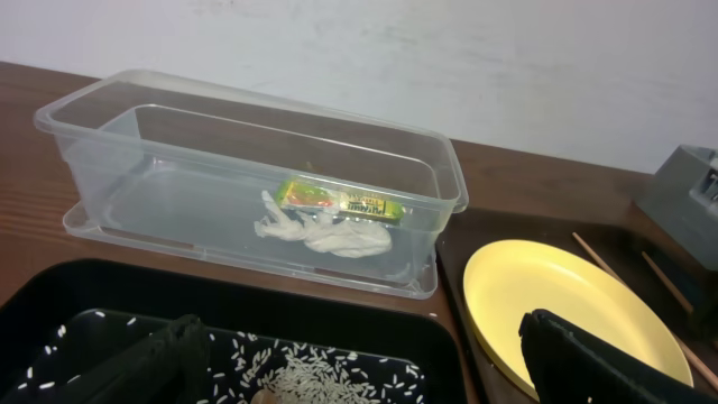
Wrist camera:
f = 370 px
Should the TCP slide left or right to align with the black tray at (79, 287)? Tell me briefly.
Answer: Left, I think.
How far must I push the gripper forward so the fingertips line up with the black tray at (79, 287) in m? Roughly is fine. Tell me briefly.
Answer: Around 0.12 m to go.
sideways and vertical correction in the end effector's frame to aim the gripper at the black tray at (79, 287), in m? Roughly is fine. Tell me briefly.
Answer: You'd move 0.18 m left and 0.08 m down.
